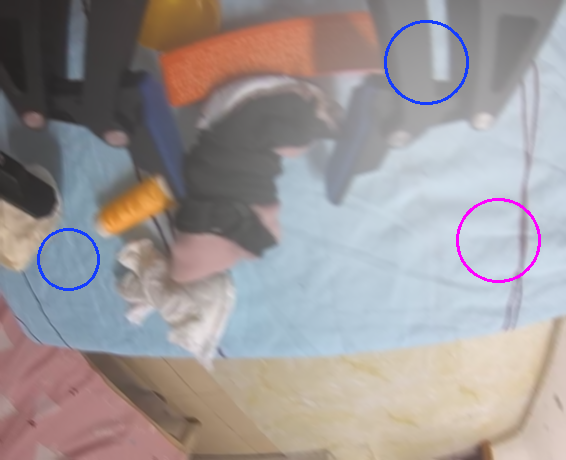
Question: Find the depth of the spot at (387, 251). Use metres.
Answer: 0.143 m.

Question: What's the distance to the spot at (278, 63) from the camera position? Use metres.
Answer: 0.095 m.

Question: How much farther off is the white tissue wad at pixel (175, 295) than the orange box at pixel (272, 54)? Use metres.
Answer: 0.044 m.

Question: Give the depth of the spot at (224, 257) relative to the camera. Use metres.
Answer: 0.122 m.

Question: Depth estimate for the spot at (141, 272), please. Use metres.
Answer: 0.143 m.

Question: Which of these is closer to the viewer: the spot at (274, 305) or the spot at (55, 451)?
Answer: The spot at (274, 305).

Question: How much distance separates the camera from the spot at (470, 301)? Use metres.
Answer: 0.148 m.

